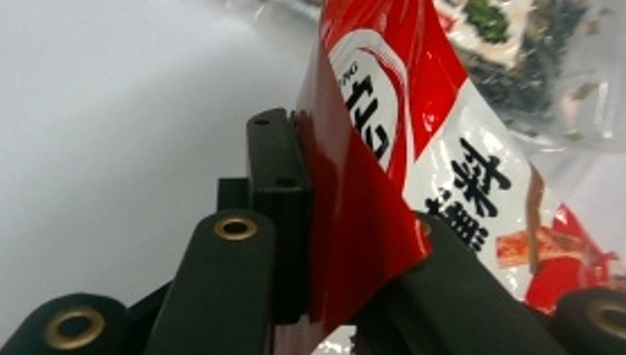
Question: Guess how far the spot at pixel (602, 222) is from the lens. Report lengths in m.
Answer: 0.242 m

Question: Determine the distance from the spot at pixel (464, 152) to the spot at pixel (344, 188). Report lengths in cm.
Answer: 11.5 cm

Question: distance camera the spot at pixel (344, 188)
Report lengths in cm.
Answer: 8.0 cm

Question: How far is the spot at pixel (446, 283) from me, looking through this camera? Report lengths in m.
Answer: 0.069 m

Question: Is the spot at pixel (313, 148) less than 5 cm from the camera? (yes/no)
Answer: no

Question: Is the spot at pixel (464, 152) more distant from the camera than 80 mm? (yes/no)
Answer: yes

